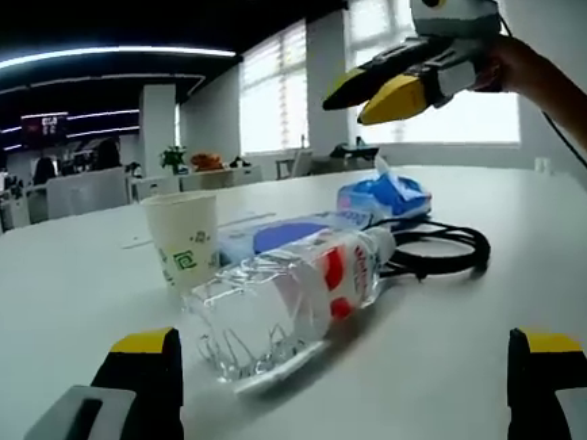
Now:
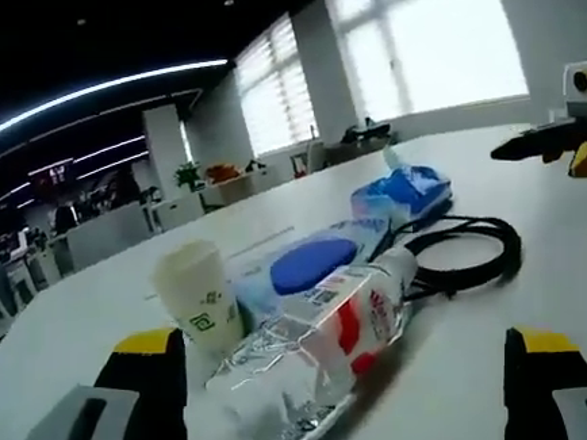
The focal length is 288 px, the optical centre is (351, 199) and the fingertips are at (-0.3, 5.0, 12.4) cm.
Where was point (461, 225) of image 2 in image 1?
[439, 231]
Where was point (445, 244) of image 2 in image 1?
[420, 243]
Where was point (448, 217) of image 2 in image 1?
[428, 222]
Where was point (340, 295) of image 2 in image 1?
[329, 242]
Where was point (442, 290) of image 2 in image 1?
[414, 272]
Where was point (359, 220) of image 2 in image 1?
[342, 212]
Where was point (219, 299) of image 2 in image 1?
[207, 242]
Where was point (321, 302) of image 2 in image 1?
[311, 244]
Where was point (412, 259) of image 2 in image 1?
[392, 242]
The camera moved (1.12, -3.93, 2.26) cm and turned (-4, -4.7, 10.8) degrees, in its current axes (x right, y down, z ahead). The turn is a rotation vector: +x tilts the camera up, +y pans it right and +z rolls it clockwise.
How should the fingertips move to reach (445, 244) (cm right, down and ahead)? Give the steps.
In image 1: (420, 243)
Lens distortion: small
Corrected for the turn = (420, 243) rotated by (4, 4.7, -10.8) degrees = (450, 207)
Shift in y = 207 - 244 = -37 px
Pixels from centre = 207 - 199 = 8 px
Depth = (focal length * move down - pixels from centre * move ahead) / shift = (288 * (-3.93) - 8 * 2.26) / (-37) = (-1131.84 - 18.08) / (-37) = -1149.92 / (-37) = 31.1 cm
Right of the camera: about 10.7 cm
Down from the camera: about 5.1 cm
Offset = (right, down, depth) - fingertips = (10.7, 5.1, 31.1) - (-0.3, 5.0, 12.4) = (11.0, 0.1, 18.7) cm
Between the fingers? no
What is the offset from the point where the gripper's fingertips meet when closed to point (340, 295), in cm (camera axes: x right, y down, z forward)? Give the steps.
In image 1: (329, 242)
Lens distortion: small
Corrected for the turn = (329, 242) rotated by (4, 4.7, -10.8) degrees = (359, 223)
Shift in y = 223 - 295 = -72 px
Pixels from centre = 223 - 199 = 24 px
Depth = (focal length * move down - pixels from centre * move ahead) / shift = (288 * (-3.93) - 24 * 2.26) / (-72) = (-1131.84 - 54.24) / (-72) = -1186.08 / (-72) = 16.5 cm
Right of the camera: about -0.7 cm
Down from the camera: about 5.7 cm
Offset = (right, down, depth) - fingertips = (-0.7, 5.7, 16.5) - (-0.3, 5.0, 12.4) = (-0.4, 0.7, 4.1) cm
Between the fingers? no
